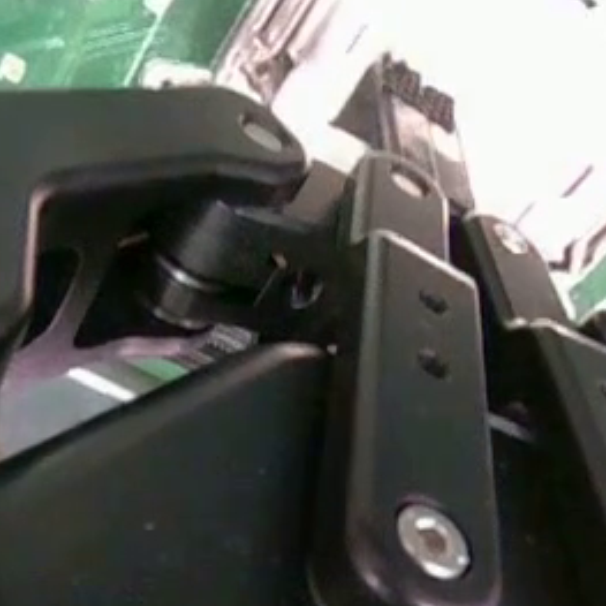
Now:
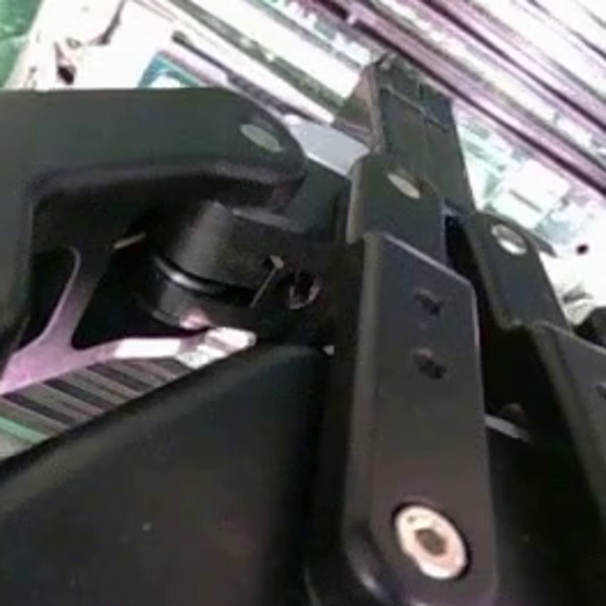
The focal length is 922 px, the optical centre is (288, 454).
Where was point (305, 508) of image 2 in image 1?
on the gripper
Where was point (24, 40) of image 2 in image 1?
out of view
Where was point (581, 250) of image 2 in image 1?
out of view
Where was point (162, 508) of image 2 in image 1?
on the gripper
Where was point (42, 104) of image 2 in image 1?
on the gripper
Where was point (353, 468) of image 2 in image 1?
on the gripper
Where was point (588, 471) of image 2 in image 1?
on the gripper
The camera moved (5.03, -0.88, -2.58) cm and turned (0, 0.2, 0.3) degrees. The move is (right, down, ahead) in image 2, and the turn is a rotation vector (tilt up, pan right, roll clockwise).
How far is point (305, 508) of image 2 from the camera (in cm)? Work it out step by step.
In image 1: it moves with the camera, so can't triangulate
Depth by eye ≈ 7.0 cm
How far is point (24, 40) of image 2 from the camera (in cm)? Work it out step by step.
In image 1: out of view, so can't triangulate
Depth by eye ≈ 17.1 cm
